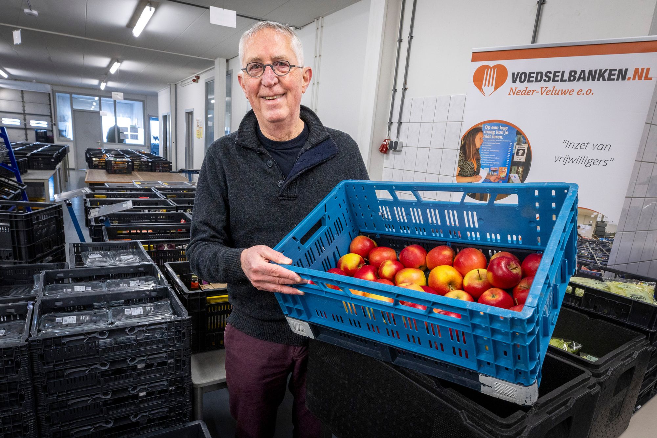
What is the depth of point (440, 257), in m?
1.059
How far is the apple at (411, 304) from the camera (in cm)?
92.4
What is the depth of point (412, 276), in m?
1.009
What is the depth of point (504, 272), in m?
0.889
